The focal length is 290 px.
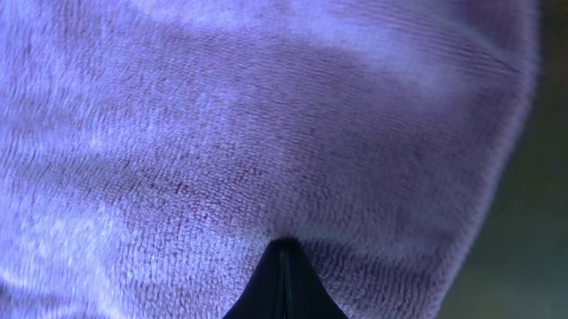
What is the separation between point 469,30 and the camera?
8.2cm

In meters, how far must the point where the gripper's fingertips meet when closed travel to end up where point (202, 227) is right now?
0.03

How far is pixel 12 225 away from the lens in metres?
0.11

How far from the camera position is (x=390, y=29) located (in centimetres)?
8.4

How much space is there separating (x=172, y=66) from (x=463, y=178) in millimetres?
98

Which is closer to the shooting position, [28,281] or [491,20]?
[491,20]

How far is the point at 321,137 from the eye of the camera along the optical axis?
91mm

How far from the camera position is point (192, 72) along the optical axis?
3.70 inches

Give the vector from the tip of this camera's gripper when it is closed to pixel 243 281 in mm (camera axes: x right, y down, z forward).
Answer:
(-12, 6, 1)

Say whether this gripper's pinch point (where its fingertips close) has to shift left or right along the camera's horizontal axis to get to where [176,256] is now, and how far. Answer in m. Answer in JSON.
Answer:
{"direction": "left", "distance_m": 0.036}

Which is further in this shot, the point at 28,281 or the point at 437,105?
the point at 28,281

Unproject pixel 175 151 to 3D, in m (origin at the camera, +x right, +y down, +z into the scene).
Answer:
(-0.036, -0.002, 0.097)

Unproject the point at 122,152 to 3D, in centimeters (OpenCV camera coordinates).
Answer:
(-5.5, -0.2, 9.9)

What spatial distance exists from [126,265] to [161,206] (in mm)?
26

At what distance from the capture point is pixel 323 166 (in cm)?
9.1

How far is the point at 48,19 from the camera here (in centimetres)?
9.8

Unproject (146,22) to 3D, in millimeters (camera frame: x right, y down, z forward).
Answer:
(-44, -45, 94)

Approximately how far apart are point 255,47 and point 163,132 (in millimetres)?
41

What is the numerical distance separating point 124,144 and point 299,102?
6.2 cm

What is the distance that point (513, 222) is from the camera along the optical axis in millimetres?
85

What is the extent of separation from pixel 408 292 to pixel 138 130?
104mm

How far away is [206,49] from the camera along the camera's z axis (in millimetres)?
93

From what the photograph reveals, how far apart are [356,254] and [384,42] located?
66mm
